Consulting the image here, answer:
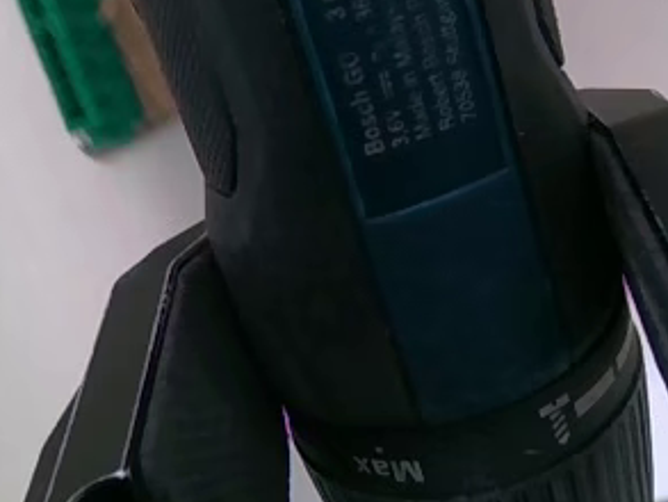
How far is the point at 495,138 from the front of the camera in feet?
0.228

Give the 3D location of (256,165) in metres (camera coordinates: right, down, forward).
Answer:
(-0.006, -0.007, 0.070)

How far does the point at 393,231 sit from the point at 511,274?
0.011 metres

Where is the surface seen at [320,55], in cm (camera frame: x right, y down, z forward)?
(-0.1, -1.4, 6.4)

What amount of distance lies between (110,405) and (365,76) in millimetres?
31

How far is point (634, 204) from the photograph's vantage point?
0.070 metres

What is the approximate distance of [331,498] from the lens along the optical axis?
88mm

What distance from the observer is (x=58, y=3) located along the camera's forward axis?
144 millimetres

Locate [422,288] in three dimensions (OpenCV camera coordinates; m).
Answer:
(0.007, 0.003, 0.073)

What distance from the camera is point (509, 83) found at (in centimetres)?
6.8

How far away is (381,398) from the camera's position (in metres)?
0.079

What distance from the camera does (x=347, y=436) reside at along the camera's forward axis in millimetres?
82

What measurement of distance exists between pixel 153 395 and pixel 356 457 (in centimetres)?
2.2

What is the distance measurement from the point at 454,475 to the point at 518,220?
0.024 metres

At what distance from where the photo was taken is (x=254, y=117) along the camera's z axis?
0.222 ft

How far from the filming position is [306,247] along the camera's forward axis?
0.072 meters
